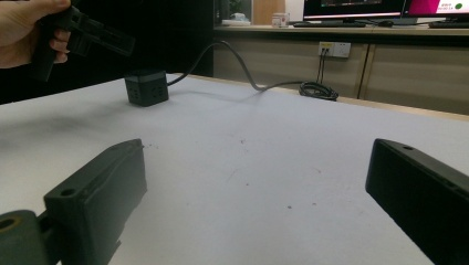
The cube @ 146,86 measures 2.8 inches across.
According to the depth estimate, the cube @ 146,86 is 16.8 inches from the camera.
